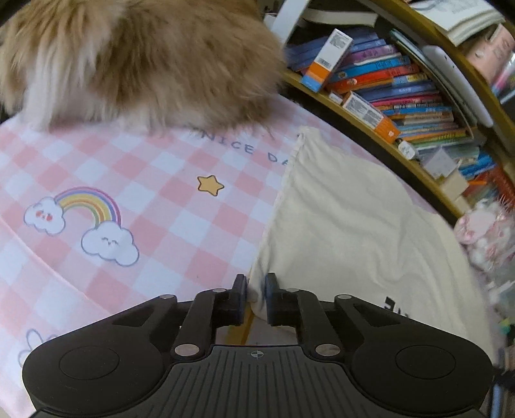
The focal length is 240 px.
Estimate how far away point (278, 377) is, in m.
0.049
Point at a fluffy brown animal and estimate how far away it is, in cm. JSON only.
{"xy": [149, 64], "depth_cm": 18.9}
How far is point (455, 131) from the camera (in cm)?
42.4
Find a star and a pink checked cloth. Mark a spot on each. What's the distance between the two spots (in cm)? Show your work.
Star: at (210, 185), depth ≈ 21.5 cm
Pink checked cloth: at (113, 219), depth ≈ 15.4 cm
Offset across the image ≈ 7.1 cm
Depth offset = 21.5 - 15.4 = 6.1 cm
Distance = sqrt(offset across the image^2 + depth offset^2) = sqrt(7.1^2 + 6.1^2) = 9.4 cm
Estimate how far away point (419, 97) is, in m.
0.408
